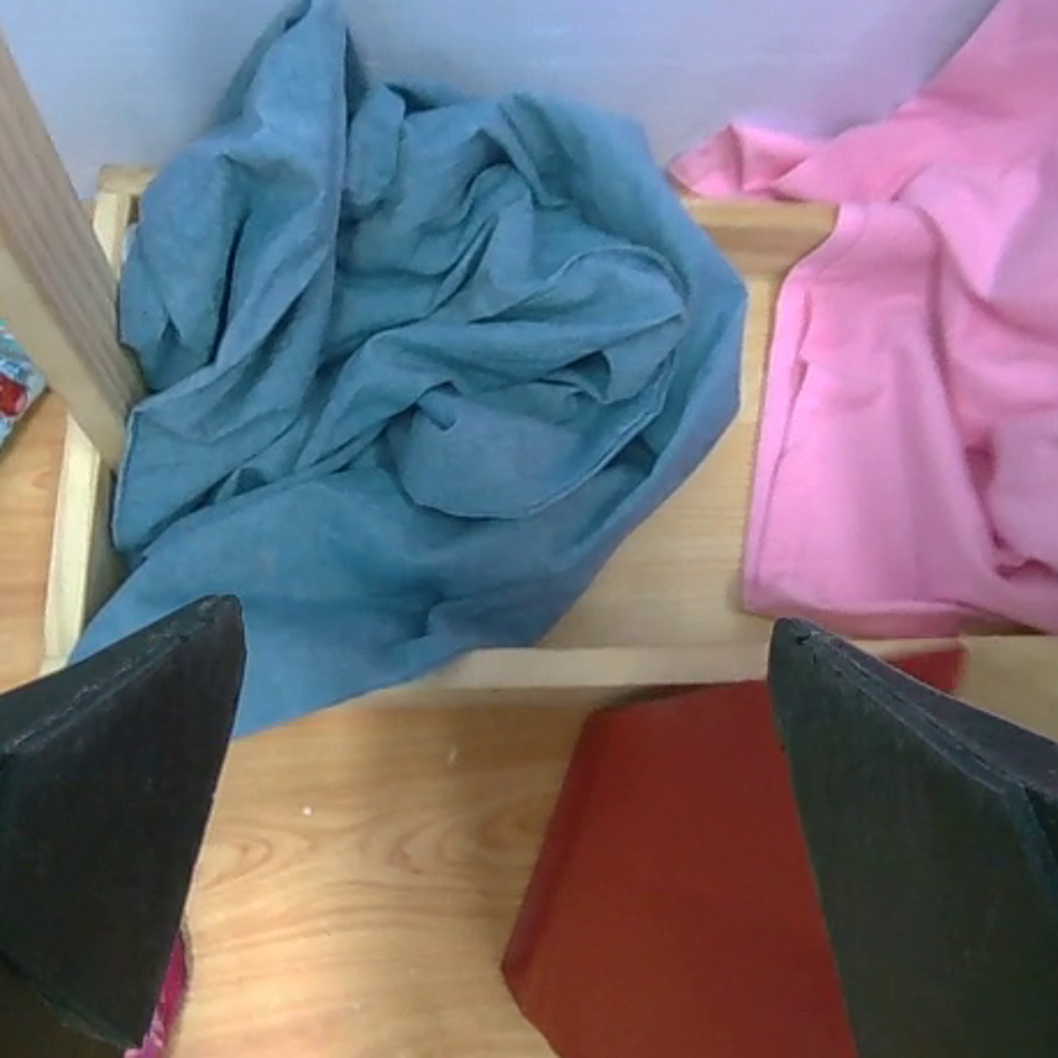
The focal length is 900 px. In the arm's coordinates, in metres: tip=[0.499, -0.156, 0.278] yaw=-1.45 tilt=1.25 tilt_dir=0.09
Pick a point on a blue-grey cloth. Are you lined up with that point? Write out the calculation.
Blue-grey cloth: at (429, 319)
Spot straight below the gripper: (438, 774)
Error right in the picture ≈ -0.016 m
Error up in the picture ≈ 0.172 m
Picture right, in the arm's axes = (cos(yaw), sin(yaw)) = (cos(-1.45), sin(-1.45)) = (0.121, -0.993)
Picture up, in the arm's axes = (-sin(yaw), cos(yaw)) = (0.993, 0.121)
Move = error right · picture right + error up · picture up = -0.016 · (0.121, -0.993) + 0.172 · (0.993, 0.121) = (0.169, 0.037) m
Goal = tip + move = (0.499, -0.156) + (0.169, 0.037) = (0.668, -0.119) m
Length of the move = √(0.169² + 0.037²) = 0.173 m
Lined up (within 0.02 m)? 0.173 ≥ 0.02, so no
